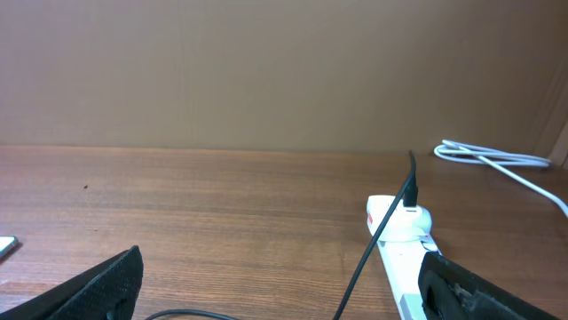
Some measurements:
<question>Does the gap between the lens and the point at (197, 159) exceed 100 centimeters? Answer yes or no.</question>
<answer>no</answer>
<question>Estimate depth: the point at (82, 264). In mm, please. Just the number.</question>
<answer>335</answer>
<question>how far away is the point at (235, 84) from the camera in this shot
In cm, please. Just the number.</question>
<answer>58.1</answer>
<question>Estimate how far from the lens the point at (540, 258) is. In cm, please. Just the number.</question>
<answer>34.9</answer>
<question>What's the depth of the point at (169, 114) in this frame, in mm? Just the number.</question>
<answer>613</answer>
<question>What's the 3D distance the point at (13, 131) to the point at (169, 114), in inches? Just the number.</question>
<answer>14.7</answer>
